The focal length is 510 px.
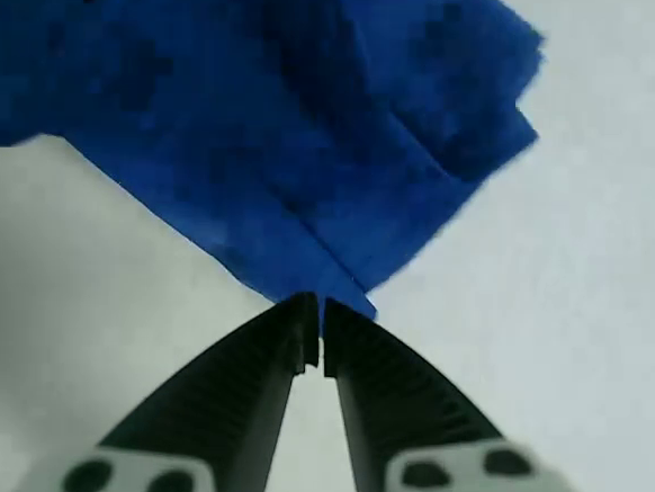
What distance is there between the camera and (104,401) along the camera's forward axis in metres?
0.223

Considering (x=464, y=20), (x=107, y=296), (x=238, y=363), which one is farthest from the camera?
(x=107, y=296)

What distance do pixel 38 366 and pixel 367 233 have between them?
0.148 m

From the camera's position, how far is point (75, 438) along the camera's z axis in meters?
0.230

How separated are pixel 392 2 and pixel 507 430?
0.607 ft

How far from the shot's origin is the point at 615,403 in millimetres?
223

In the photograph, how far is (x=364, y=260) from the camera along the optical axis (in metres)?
0.201

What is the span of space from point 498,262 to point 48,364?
0.189 meters

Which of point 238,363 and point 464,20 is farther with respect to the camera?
point 464,20

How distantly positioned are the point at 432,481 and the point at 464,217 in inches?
5.28

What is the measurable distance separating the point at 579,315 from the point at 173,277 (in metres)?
0.165

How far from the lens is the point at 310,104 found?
0.185 meters

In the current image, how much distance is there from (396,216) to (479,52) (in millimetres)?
65

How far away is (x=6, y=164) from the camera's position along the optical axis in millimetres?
188

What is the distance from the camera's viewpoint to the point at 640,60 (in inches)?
6.85

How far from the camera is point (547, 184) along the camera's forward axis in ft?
0.618

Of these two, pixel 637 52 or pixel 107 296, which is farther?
pixel 107 296

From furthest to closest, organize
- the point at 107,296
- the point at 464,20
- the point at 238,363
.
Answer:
the point at 107,296 → the point at 464,20 → the point at 238,363

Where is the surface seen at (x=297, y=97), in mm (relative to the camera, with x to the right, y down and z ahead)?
(-11, -54, 185)

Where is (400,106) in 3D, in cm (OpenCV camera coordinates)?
(2.6, -5.0, 18.1)

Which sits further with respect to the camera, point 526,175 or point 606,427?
point 606,427

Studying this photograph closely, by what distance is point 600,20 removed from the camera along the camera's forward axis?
0.558 ft

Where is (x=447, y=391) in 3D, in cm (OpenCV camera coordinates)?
(2.3, 2.7, 9.5)
